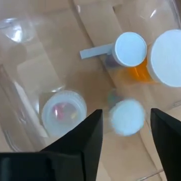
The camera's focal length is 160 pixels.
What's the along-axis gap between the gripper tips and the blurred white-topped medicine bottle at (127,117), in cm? roughly 0.6 centimeters
